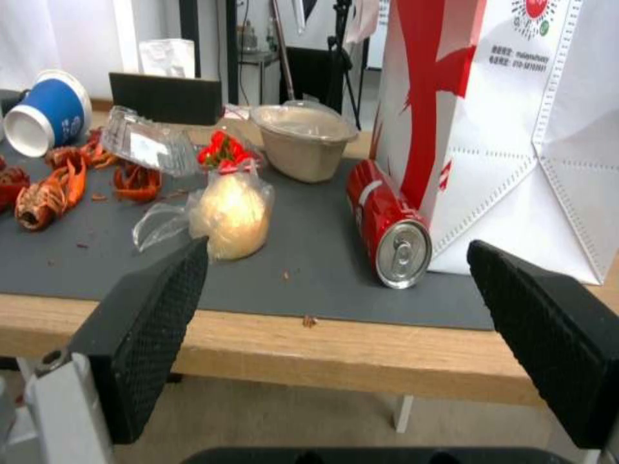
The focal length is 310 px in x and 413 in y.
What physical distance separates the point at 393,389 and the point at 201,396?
3.453 ft

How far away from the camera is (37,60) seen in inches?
31.48

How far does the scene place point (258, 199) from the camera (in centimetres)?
32.2

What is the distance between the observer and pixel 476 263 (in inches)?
4.50

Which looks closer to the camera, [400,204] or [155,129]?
[400,204]

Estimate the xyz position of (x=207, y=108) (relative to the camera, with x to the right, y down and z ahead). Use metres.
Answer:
(-0.242, -0.219, 0.739)

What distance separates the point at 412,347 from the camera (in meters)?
0.242

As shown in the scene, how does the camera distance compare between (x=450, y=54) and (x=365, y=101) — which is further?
(x=365, y=101)

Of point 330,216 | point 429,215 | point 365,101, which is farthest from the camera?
point 365,101

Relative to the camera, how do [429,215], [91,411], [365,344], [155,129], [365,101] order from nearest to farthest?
[91,411], [365,344], [429,215], [155,129], [365,101]

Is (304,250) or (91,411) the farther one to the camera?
(304,250)

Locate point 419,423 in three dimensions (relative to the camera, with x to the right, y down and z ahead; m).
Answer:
(0.383, 0.507, 1.101)

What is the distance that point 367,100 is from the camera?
2821 millimetres

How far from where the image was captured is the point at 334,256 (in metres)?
0.334

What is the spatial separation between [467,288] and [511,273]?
235 millimetres

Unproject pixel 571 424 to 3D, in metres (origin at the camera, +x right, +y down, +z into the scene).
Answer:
(0.064, 0.035, 0.076)

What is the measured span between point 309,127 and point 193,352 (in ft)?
1.343

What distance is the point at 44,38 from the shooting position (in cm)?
78.2

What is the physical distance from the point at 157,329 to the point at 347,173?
1.602 ft

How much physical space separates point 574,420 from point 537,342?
16mm

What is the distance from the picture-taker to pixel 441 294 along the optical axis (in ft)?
0.968

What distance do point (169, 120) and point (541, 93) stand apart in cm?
71.9

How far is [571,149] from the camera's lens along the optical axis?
0.954 ft
